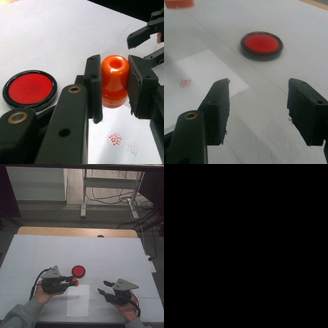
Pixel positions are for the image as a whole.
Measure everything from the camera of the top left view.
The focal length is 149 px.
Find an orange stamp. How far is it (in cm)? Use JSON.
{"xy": [115, 81], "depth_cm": 10.4}
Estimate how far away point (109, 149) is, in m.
0.177
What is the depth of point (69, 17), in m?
0.388
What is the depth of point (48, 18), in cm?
36.5
